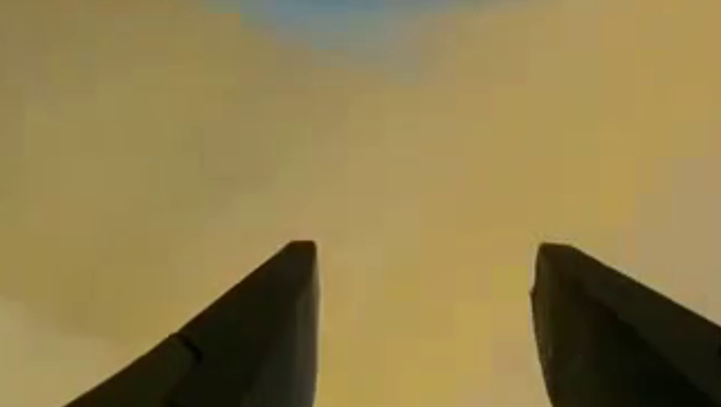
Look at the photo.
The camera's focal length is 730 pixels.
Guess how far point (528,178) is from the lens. about 188mm
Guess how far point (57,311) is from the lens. about 152mm
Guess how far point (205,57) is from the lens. about 135mm
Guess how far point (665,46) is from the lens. about 181mm
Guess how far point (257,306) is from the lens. about 83mm
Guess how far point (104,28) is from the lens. about 125mm
